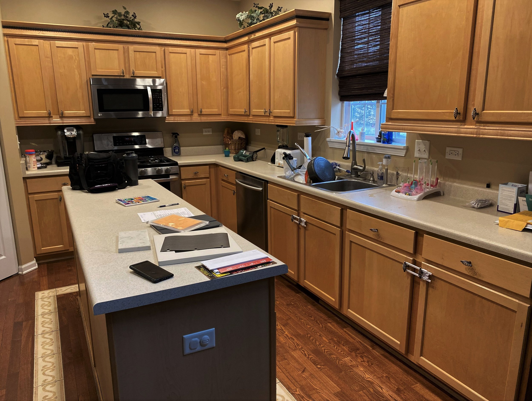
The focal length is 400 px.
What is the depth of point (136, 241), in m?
1.706
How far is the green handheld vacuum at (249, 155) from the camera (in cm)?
444.5
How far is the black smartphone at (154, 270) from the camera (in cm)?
139.8
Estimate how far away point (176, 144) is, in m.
4.891
